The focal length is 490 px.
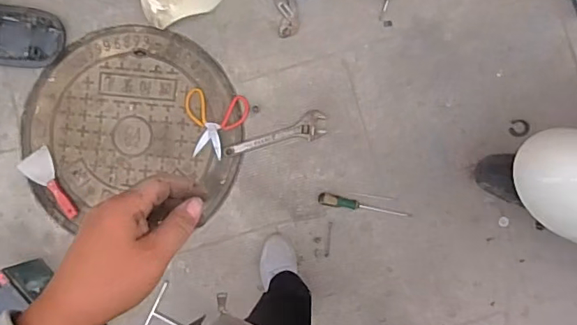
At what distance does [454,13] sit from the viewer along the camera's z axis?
50.69 inches

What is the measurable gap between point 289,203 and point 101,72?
599 millimetres

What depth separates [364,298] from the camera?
127.5 centimetres

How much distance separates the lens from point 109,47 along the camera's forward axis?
4.285 feet

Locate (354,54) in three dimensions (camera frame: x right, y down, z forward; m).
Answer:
(0.174, -0.282, 1.290)

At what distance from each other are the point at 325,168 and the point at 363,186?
109mm

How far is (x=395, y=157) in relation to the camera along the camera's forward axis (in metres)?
1.27

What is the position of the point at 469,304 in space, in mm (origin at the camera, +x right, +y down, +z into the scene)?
(483, 377, 1278)

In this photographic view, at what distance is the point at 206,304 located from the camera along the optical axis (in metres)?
1.26

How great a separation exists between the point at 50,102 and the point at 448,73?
3.410ft

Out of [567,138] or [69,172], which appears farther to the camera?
[69,172]

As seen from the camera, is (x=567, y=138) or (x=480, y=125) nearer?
(x=567, y=138)

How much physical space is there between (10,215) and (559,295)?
4.725 ft

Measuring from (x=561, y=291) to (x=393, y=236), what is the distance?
18.33 inches

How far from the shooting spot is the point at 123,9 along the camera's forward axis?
1.30 meters

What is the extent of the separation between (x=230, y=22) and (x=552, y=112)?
0.88 meters

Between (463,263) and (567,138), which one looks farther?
(463,263)

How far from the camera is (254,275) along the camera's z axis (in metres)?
1.26

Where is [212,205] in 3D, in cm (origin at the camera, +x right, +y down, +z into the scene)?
(-19.7, 11.2, 128.3)

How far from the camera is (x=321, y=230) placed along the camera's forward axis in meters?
1.28

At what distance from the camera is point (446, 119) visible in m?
1.28
